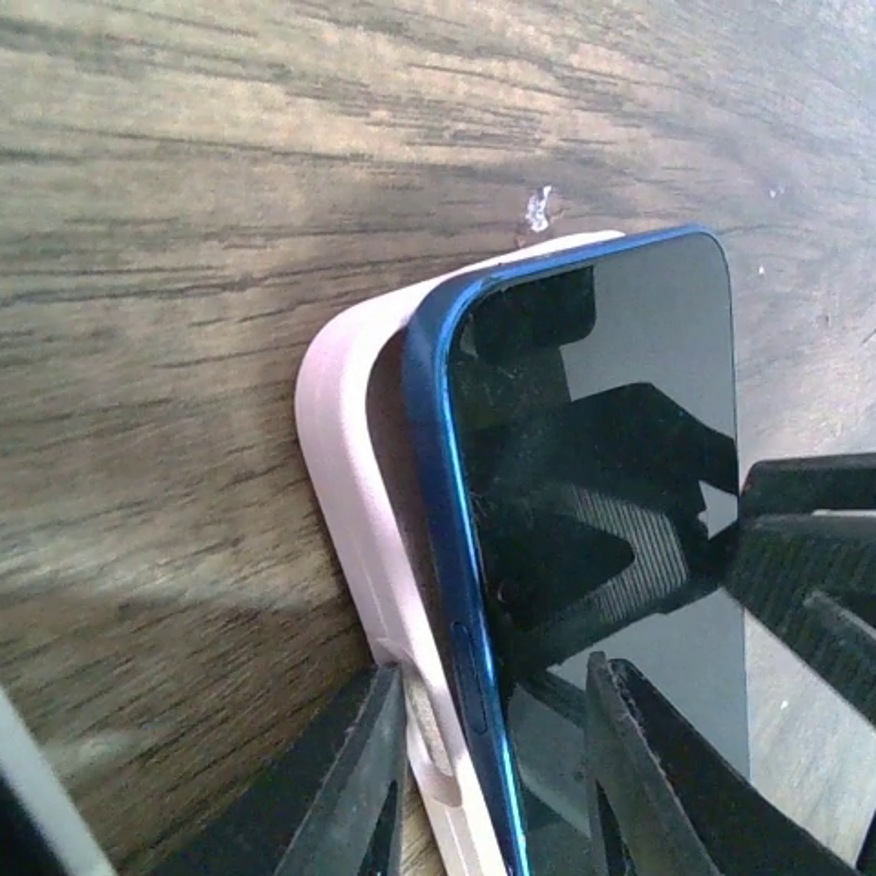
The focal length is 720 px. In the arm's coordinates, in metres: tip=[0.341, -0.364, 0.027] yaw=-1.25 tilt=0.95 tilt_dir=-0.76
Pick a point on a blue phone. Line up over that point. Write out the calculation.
Blue phone: at (570, 375)
Spot straight below the gripper: (495, 704)
Error right in the image ≈ 0.010 m
Error up in the image ≈ 0.044 m
Image right, in the arm's axes = (cos(yaw), sin(yaw)) = (cos(-1.25), sin(-1.25)) = (0.315, -0.949)
Image up, in the arm's axes = (-sin(yaw), cos(yaw)) = (0.949, 0.315)
Move = error right × image right + error up × image up = 0.010 × (0.315, -0.949) + 0.044 × (0.949, 0.315) = (0.045, 0.004) m
Target = tip + move = (0.341, -0.364) + (0.045, 0.004) = (0.386, -0.360) m
Length of the move = √(0.045² + 0.004²) = 0.045 m
Already lined up (within 0.02 m)? 0.045 ≥ 0.02, so no
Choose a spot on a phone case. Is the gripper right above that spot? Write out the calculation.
Phone case: at (351, 420)
Spot straight below the gripper: (495, 704)
Error right in the image ≈ -0.021 m
Error up in the image ≈ 0.039 m
Image right, in the arm's axes = (cos(yaw), sin(yaw)) = (cos(-1.25), sin(-1.25)) = (0.315, -0.949)
Image up, in the arm's axes = (-sin(yaw), cos(yaw)) = (0.949, 0.315)
Move = error right × image right + error up × image up = -0.021 × (0.315, -0.949) + 0.039 × (0.949, 0.315) = (0.030, 0.032) m
Target = tip + move = (0.341, -0.364) + (0.030, 0.032) = (0.371, -0.332) m
Length of the move = √(0.030² + 0.032²) = 0.044 m
Lined up (within 0.02 m)? 0.044 ≥ 0.02, so no
